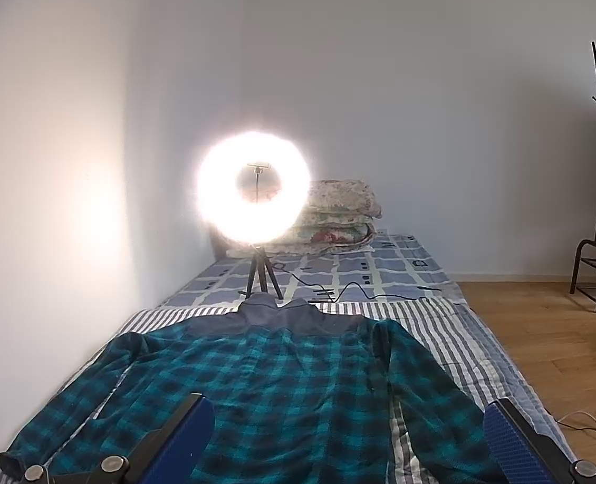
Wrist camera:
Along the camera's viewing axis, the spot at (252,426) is 17.8 in out.
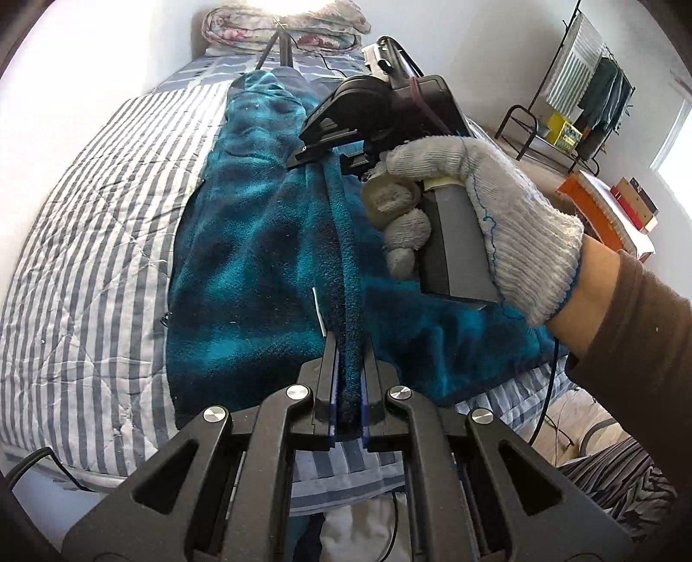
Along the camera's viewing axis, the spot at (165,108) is 14.1 in out.
